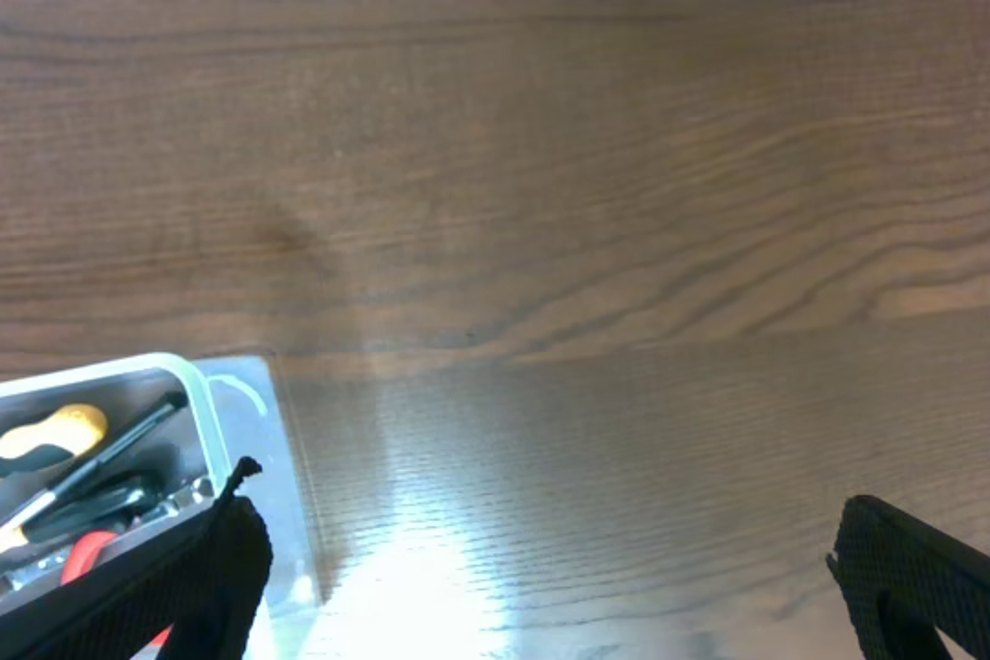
Operator question: is the screwdriver at (x=35, y=446) on the right of the gripper? Write 1 for yes and 0 for no.
0

The container at (x=228, y=429) within 80 centimetres of the fingers' ends? Write 1 for yes and 0 for no.
1

Along the line the hand is pointing, how far ahead of the fingertips does the screwdriver at (x=35, y=446) lie? (Unit: centimetres) Write numbers in words.
Nineteen centimetres

